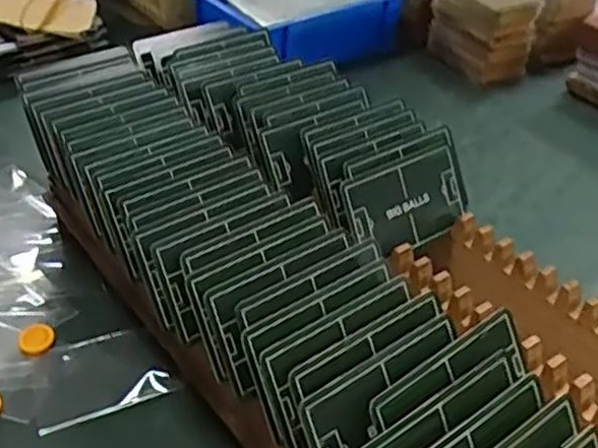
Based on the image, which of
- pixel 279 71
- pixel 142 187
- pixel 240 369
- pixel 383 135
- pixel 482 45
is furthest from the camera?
pixel 482 45

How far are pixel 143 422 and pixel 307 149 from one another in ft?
0.591

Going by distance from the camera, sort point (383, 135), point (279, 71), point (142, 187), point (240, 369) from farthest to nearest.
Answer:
point (279, 71), point (383, 135), point (142, 187), point (240, 369)

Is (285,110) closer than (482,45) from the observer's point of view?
Yes

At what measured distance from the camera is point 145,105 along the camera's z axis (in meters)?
0.446

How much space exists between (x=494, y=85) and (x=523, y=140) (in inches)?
4.11

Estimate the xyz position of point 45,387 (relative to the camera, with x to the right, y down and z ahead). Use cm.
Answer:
(-14.5, 9.4, 40.1)

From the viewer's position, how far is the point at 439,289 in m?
0.372

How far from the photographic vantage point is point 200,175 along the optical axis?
0.381 metres

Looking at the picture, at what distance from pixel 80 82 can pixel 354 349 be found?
0.934ft

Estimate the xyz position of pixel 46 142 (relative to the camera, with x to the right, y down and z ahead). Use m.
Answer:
(-0.157, -0.050, 0.429)

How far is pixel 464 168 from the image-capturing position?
58.6 cm

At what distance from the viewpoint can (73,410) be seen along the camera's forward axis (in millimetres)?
387

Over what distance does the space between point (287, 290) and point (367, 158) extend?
12.0 cm

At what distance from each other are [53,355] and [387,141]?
239 millimetres

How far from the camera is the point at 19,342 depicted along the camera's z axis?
41.8 cm

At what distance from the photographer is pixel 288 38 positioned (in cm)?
68.1

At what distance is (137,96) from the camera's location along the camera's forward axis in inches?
18.09

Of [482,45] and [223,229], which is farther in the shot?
[482,45]

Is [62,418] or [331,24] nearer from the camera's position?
[62,418]

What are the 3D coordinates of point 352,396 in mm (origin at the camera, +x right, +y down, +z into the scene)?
(21, 67, 278)

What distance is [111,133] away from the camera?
0.413 metres

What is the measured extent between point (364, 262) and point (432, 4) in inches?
18.79
